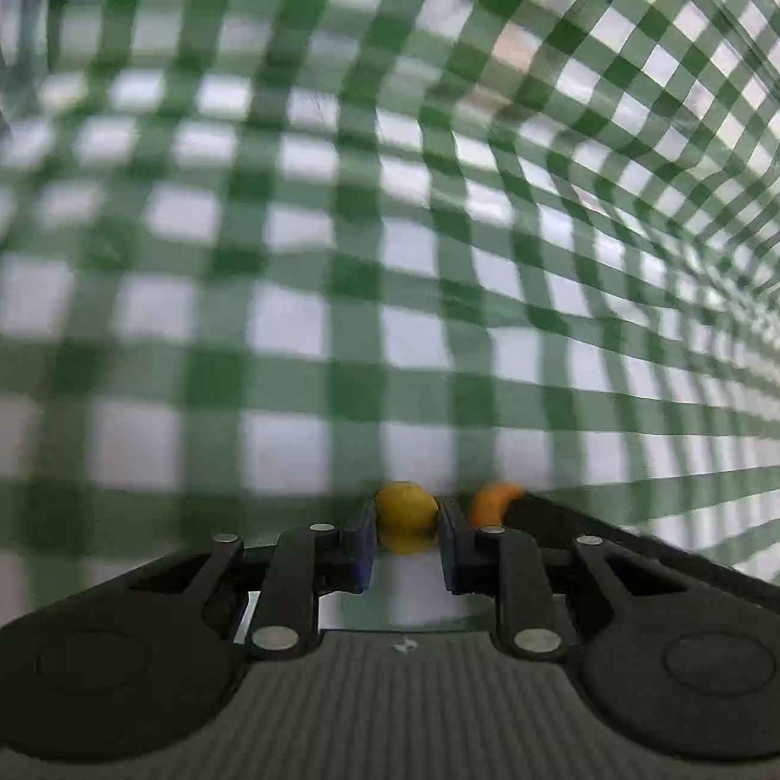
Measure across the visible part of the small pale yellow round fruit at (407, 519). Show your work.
True size ≈ 2.5 cm
Endpoints: (404, 481), (411, 553)
Size in the image = √((411 - 404)² + (553 - 481)²) = 72 px
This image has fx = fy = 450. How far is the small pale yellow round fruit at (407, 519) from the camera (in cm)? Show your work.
Depth = focal length · true size / size in the image = 450 · 2.5 / 72 = 15.6 cm
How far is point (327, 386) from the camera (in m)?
0.193
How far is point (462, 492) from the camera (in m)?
0.207
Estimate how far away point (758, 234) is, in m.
0.422
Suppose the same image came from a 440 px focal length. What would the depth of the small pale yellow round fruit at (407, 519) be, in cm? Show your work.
Depth = focal length · true size / size in the image = 440 · 2.5 / 72 = 15.3 cm
